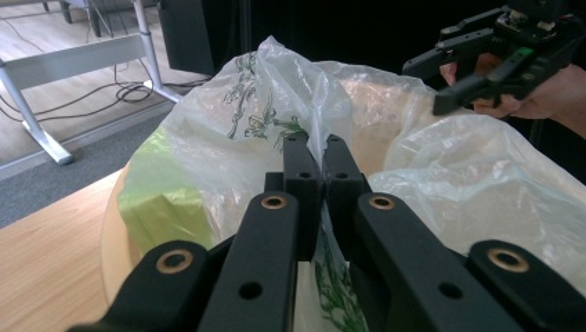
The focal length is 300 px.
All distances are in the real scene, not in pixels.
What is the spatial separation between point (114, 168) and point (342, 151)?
5.368 feet

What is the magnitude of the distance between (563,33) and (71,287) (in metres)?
0.573

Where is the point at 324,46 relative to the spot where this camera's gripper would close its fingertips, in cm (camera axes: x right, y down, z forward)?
(15.1, -59.8, 139.7)

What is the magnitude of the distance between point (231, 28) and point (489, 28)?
1697mm

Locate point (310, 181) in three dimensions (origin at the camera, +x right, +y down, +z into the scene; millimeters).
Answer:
(5, 4, 86)

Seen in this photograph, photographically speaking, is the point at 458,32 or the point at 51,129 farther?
the point at 51,129

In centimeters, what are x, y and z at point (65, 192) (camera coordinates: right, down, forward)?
(-101.2, 11.9, 132.3)

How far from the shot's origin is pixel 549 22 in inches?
8.97

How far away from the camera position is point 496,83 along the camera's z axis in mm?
239

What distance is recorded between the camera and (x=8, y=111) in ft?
5.785

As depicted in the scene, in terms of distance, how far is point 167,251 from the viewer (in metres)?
0.061

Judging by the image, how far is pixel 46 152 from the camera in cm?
148.7

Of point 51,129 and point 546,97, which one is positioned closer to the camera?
point 546,97

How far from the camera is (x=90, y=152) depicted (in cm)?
154.7

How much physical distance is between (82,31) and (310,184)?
3682 millimetres

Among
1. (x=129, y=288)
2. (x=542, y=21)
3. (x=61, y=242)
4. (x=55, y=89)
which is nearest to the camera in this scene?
(x=129, y=288)

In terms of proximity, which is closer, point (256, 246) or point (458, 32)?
point (256, 246)

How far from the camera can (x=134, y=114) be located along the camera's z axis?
1.822 m

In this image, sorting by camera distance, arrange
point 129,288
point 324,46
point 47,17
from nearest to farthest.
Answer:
1. point 129,288
2. point 324,46
3. point 47,17

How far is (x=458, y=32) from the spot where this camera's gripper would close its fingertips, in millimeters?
263

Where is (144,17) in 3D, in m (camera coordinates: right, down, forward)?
(-0.883, -0.884, 1.767)

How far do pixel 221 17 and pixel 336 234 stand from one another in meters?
1.884

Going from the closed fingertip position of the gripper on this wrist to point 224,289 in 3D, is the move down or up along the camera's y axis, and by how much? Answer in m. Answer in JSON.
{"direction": "down", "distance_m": 0.026}

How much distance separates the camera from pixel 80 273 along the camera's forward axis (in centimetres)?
39.2

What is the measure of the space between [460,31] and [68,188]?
62.98 inches

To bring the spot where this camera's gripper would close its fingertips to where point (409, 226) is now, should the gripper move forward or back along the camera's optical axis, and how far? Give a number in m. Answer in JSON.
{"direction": "back", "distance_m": 0.040}

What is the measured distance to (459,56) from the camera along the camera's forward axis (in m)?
0.278
